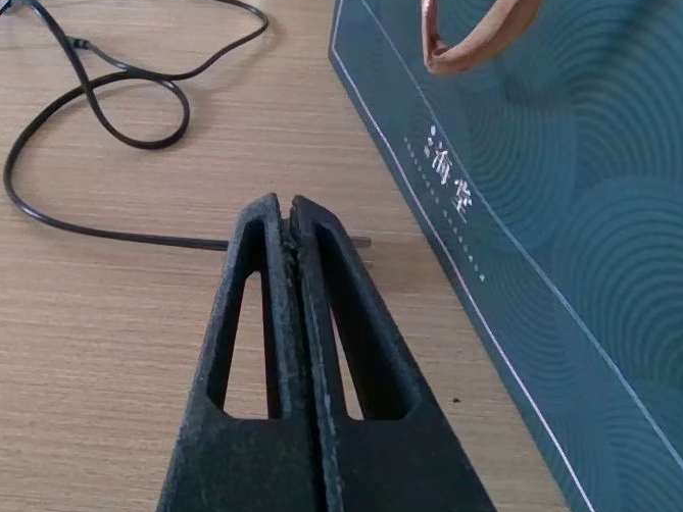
Q1. Depth estimate for the surface at (455,125), please.
a. 29.3 cm
b. 7.1 cm
c. 14.4 cm
A1. a. 29.3 cm

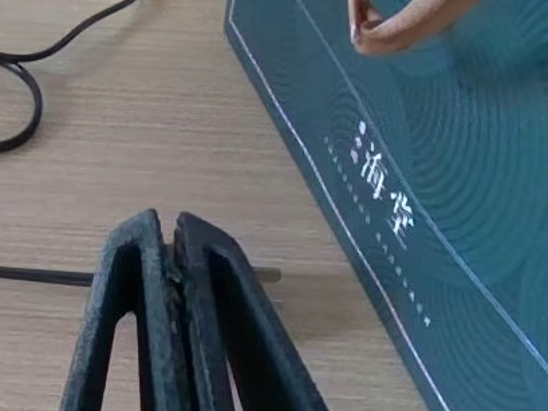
Q2. Depth estimate for the surface at (240,197), please.
a. 68.7 cm
b. 35.4 cm
A2. b. 35.4 cm

